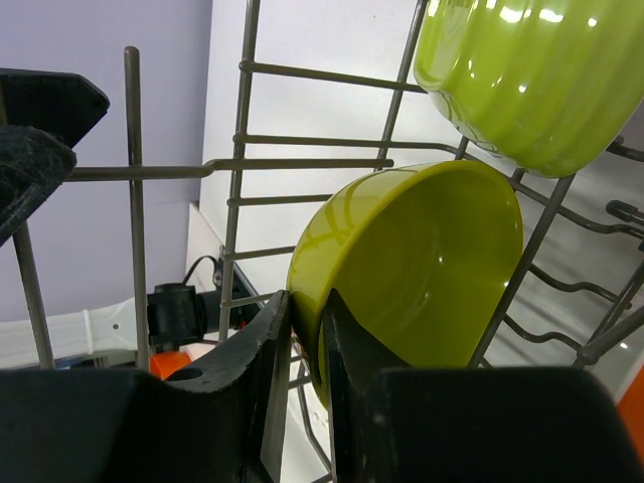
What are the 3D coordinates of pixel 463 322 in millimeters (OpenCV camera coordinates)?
(68, 38, 193)

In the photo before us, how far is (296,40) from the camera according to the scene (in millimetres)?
390

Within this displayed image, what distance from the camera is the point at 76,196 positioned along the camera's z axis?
2.244 feet

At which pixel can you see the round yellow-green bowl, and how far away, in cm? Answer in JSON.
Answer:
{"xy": [413, 272], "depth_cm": 20.3}

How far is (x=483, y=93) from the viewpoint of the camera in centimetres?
12.2

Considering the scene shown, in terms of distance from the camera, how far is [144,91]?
25.90 inches

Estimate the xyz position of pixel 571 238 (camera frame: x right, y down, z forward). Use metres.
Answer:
(0.126, -0.003, 0.202)

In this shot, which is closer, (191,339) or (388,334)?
(388,334)

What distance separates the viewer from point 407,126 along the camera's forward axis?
0.284m

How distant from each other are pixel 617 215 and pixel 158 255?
0.802 m

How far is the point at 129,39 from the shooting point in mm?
612

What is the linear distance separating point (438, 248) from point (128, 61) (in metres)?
0.153

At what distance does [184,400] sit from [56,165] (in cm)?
9.7

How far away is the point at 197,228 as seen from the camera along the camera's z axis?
0.765 meters

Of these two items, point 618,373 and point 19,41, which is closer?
point 618,373

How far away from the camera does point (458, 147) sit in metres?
0.249

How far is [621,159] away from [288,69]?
0.154 meters
